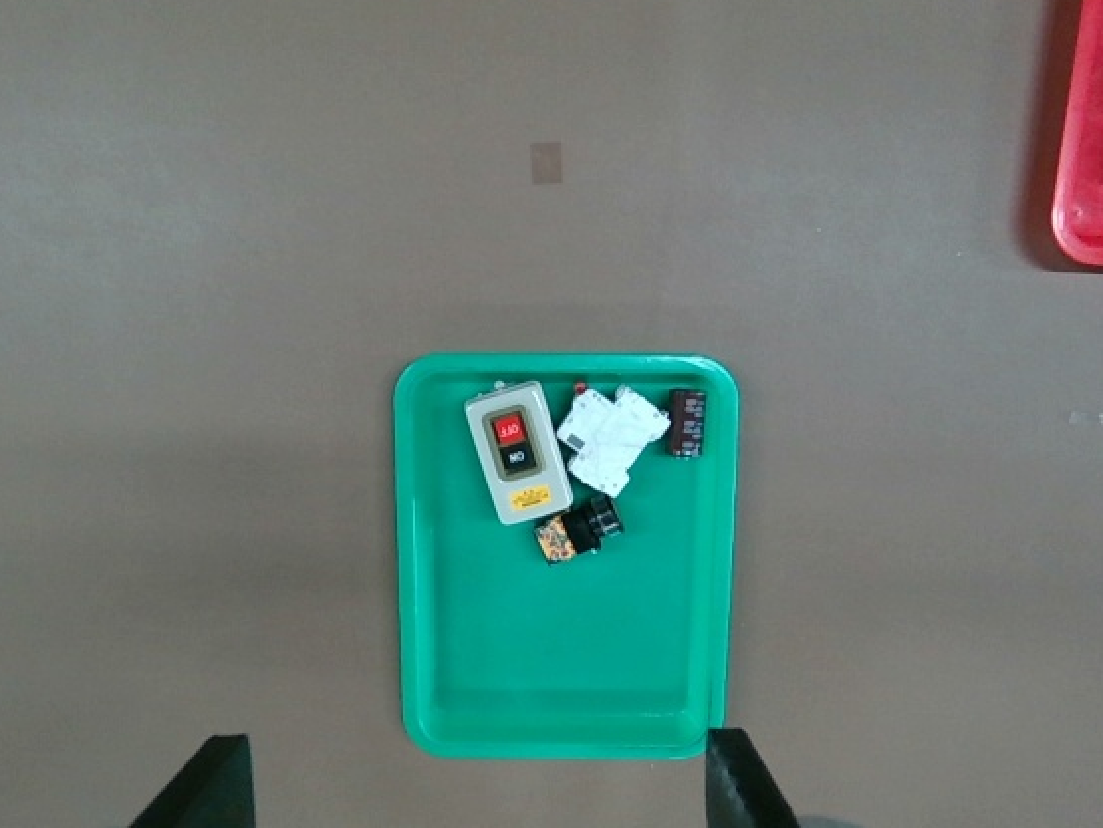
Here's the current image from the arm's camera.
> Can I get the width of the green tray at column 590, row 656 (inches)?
~10.5 inches.
